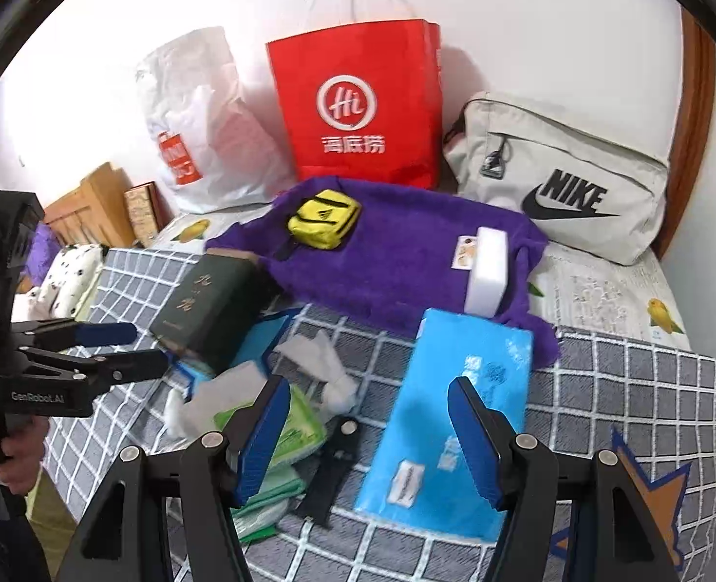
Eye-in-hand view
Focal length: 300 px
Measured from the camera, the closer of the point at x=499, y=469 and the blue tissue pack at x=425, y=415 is the point at x=499, y=469.
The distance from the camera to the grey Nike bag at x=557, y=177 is 297 mm.
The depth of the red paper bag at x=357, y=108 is 359 mm.
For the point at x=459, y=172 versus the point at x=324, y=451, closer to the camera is the point at x=324, y=451.
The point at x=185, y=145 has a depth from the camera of 369 mm.
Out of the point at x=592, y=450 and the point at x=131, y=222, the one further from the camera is the point at x=131, y=222.
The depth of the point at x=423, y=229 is 383 mm.
